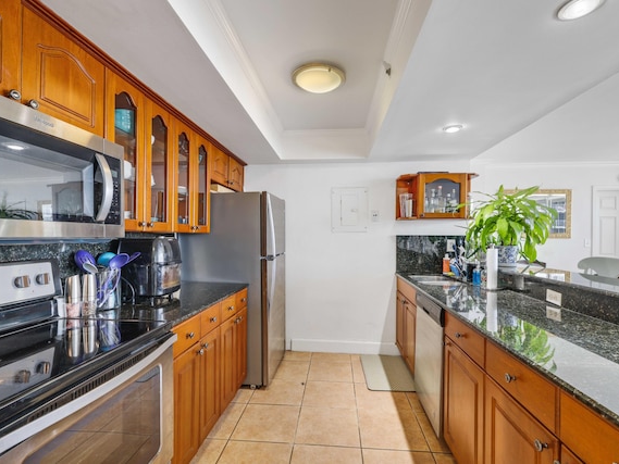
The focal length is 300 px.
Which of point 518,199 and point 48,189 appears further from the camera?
point 518,199

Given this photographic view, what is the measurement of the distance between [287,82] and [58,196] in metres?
1.64

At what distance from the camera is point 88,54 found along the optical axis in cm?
128

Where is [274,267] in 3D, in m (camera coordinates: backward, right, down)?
(-2.58, -0.30, 0.31)

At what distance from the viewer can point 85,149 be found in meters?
1.17

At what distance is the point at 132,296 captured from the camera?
172 cm

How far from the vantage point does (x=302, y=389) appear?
251 cm

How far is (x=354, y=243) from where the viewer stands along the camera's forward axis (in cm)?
335

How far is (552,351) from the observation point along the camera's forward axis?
1.07 m

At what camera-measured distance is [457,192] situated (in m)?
3.20

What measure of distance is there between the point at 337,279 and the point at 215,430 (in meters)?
1.84

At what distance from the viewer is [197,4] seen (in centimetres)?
125

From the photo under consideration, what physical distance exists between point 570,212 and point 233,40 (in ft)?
17.0

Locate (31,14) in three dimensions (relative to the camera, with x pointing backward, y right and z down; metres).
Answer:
(-1.04, -0.98, -0.76)

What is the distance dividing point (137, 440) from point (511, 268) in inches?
98.2

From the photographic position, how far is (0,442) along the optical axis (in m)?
0.64

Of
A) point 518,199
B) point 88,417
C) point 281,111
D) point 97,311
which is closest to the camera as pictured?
point 88,417

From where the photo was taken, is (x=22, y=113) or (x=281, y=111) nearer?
(x=22, y=113)

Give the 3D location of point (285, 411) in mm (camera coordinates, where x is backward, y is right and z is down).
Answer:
(-2206, -178, 1312)

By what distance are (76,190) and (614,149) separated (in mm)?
5527

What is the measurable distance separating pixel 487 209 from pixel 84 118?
2.46 meters

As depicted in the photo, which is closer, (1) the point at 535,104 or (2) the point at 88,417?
(2) the point at 88,417

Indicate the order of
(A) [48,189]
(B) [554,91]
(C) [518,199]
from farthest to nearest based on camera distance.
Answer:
1. (C) [518,199]
2. (B) [554,91]
3. (A) [48,189]
